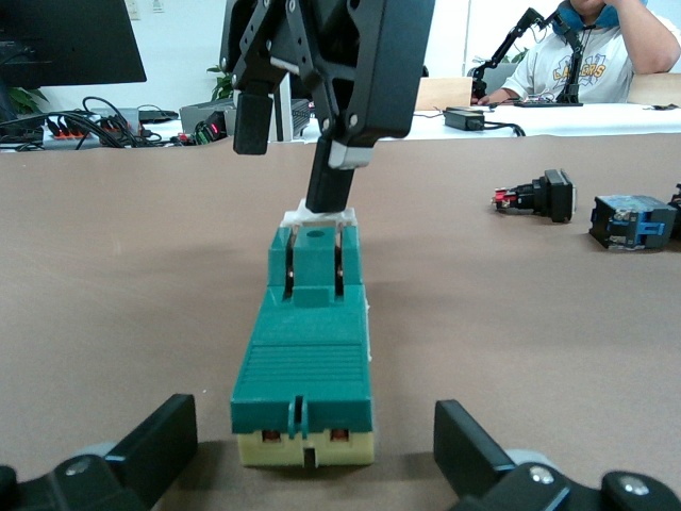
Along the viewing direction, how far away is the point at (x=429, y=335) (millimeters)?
roughly 200 mm
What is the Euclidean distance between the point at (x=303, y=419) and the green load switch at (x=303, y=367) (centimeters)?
roughly 1.7 cm
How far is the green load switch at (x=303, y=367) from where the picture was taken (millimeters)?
roughly 134 mm
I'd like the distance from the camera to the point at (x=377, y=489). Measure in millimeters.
roughly 127 mm
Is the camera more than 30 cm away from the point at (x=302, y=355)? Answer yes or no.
no
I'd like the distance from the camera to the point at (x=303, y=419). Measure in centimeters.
roughly 12.2 cm
